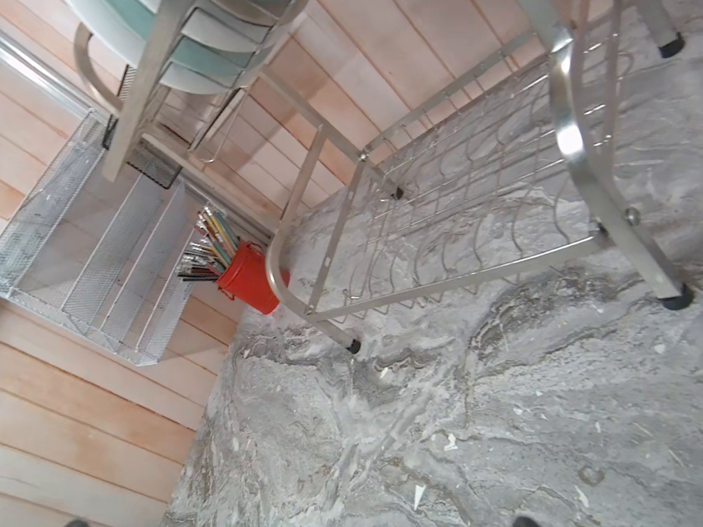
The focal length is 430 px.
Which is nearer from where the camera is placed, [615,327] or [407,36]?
[615,327]

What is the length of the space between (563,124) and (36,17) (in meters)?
0.888

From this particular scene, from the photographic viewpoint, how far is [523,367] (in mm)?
346

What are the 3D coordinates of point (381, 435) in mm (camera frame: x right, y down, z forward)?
(27, 161, 414)

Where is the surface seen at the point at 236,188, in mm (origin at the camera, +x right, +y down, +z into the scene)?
(-267, -157, 951)

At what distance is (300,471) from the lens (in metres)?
0.473

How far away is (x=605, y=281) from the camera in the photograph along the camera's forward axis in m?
0.339

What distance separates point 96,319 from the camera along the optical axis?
0.662 metres

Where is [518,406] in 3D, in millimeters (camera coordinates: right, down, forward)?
(124, 103, 332)

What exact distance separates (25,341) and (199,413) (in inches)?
13.60

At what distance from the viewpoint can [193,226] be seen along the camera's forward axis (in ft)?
2.675

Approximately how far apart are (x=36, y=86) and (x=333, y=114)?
1.951 ft

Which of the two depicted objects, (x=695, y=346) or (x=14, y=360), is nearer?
(x=695, y=346)

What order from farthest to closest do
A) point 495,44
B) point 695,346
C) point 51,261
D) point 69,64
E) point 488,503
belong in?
point 69,64, point 51,261, point 495,44, point 488,503, point 695,346

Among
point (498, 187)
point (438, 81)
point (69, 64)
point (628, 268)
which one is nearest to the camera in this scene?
point (628, 268)

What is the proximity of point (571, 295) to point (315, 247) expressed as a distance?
491mm

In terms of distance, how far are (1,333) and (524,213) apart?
812 mm

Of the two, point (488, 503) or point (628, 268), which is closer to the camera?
point (488, 503)

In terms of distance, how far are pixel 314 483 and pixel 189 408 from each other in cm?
48.7

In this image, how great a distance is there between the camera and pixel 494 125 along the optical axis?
549 millimetres

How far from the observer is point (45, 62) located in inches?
30.81

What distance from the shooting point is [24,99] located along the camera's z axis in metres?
0.771

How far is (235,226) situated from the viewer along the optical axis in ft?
3.173
